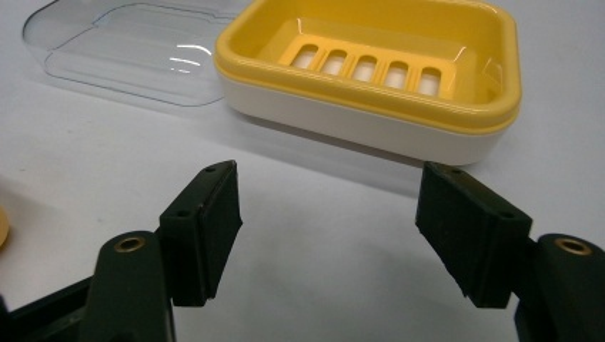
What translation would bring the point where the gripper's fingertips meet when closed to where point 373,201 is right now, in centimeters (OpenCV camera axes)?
(2.1, 0.4, 1.7)

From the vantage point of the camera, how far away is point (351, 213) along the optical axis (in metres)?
0.126

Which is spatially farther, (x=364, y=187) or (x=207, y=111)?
(x=207, y=111)

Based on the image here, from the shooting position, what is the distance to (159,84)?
0.178m

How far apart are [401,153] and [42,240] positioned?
14.9cm

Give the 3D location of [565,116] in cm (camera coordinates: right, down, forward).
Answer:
(13.7, -2.9, 15.9)

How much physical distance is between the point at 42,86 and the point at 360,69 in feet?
0.606

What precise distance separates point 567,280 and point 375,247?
6.8cm

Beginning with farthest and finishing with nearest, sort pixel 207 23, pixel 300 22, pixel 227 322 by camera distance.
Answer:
pixel 207 23 > pixel 300 22 > pixel 227 322

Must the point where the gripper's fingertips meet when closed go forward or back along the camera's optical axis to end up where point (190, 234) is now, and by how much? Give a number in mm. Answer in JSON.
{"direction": "back", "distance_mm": 46}

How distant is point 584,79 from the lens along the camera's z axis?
17.6 centimetres

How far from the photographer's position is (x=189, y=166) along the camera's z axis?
0.142 metres

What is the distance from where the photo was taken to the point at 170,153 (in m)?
0.147

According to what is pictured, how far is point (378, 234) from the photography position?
0.120m

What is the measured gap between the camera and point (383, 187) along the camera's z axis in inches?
5.24

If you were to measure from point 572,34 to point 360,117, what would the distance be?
18.9 centimetres

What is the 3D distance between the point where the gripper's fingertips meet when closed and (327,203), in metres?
0.018

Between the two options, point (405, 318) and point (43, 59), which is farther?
point (43, 59)

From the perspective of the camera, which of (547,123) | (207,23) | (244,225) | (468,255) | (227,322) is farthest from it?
(207,23)

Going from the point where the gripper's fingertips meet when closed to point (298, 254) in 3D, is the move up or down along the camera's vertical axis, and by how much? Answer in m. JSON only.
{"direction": "down", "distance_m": 0.023}

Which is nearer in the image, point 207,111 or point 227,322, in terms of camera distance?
point 227,322

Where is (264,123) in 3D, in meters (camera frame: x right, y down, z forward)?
(-0.018, -0.025, 0.157)

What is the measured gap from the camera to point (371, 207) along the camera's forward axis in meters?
0.128

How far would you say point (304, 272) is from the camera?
112 millimetres

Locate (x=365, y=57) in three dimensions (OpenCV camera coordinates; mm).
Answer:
(37, -65, 175)

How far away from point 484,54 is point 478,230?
12.4cm

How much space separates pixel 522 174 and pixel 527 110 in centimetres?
4.6
